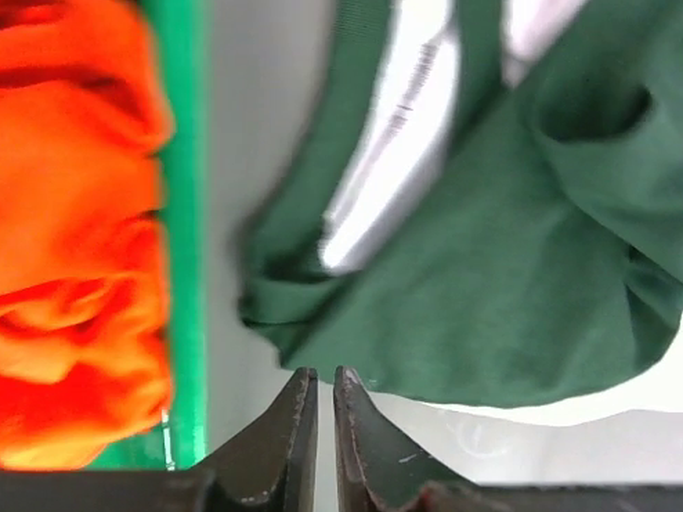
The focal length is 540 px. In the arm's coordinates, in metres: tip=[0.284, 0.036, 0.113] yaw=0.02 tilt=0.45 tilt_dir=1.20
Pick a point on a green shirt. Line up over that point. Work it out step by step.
Green shirt: pixel (537, 229)
Spot straight below the gripper: (289, 267)
Error right in the picture ≈ 0.097 m
Error up in the picture ≈ 0.017 m
Picture right, in the arm's axes = (cos(yaw), sin(yaw)) = (cos(0.02), sin(0.02)) = (1.000, 0.020)
Picture up, in the arm's axes = (-sin(yaw), cos(yaw)) = (-0.020, 1.000)
Move = error right × picture right + error up × picture up = 0.097 × (1.000, 0.020) + 0.017 × (-0.020, 1.000) = (0.097, 0.019) m
Goal = tip + move = (0.284, 0.036) + (0.097, 0.019) = (0.381, 0.055) m
Distance to move = √(0.097² + 0.019²) = 0.099 m
Lined up before the move (within 0.02 m)? 0.099 ≥ 0.02, so no
